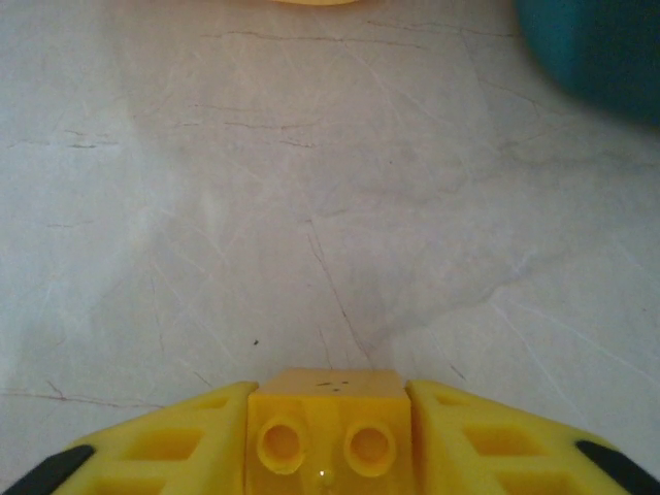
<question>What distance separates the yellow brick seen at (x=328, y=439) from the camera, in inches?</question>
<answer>about 2.9 inches</answer>
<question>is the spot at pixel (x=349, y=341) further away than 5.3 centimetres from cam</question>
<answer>yes</answer>
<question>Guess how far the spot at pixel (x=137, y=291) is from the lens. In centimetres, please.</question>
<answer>about 12.4 centimetres</answer>
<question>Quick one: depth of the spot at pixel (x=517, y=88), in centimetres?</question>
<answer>about 12.1 centimetres</answer>
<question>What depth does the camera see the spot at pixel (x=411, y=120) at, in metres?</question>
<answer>about 0.123 metres</answer>
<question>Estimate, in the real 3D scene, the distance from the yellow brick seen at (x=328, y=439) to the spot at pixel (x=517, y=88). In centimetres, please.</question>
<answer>about 11.2 centimetres</answer>
